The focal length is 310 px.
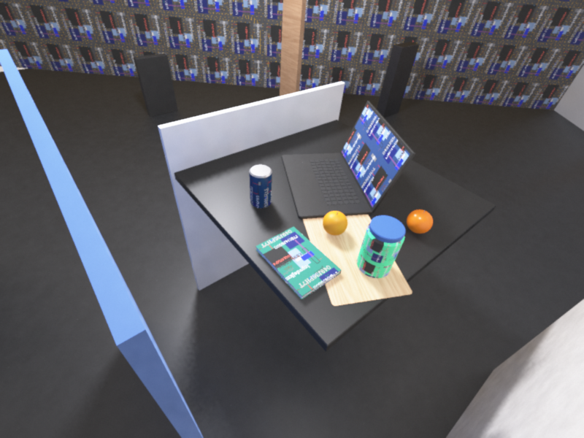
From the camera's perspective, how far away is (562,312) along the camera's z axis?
1578 mm

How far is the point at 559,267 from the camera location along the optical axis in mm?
1809

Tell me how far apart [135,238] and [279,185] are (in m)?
1.131

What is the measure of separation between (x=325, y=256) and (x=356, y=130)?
54.8 cm

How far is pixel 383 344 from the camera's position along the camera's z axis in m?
1.388

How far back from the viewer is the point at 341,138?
1.329 m

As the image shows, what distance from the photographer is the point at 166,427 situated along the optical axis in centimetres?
110.7

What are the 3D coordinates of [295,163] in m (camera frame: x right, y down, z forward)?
(0.012, -0.207, 1.137)

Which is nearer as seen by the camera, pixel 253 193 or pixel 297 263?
pixel 297 263

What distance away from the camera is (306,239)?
2.789ft

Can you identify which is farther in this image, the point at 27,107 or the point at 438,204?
the point at 438,204

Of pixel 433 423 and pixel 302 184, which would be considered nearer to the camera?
pixel 302 184

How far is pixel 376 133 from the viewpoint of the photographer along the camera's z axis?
3.298ft

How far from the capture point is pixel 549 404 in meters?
0.603

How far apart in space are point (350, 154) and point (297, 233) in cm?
43.8

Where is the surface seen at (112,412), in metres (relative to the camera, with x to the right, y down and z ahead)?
(-0.662, 0.710, 1.130)

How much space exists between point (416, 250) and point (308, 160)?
1.690 feet
